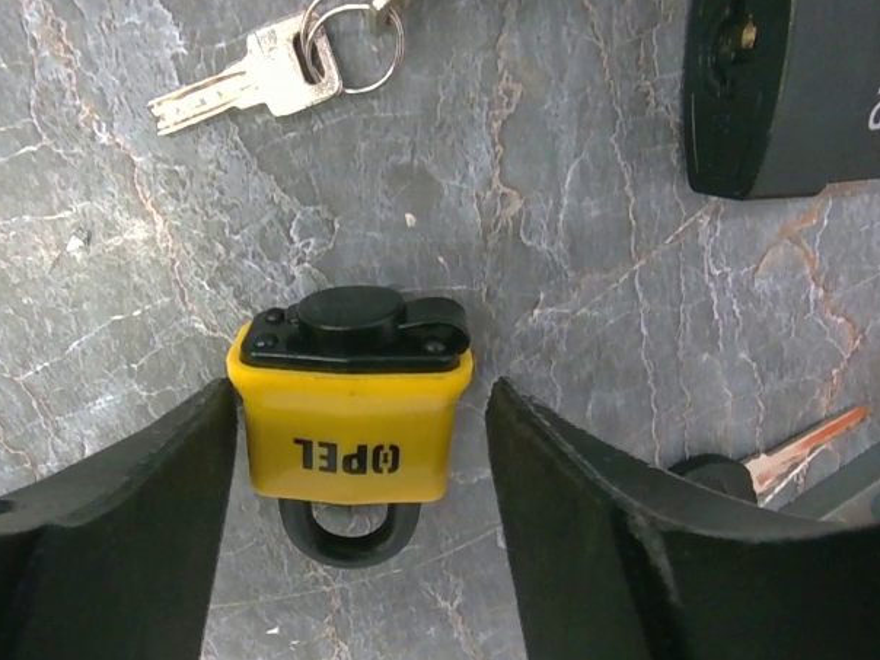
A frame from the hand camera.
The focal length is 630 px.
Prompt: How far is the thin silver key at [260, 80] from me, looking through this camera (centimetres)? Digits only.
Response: 13.0

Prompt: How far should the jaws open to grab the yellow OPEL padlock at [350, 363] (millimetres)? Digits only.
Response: 45

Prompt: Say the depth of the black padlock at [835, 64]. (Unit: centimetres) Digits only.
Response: 11.0

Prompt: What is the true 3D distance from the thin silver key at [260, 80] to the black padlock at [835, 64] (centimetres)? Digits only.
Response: 10.7

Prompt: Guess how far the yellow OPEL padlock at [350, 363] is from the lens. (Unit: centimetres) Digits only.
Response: 12.4

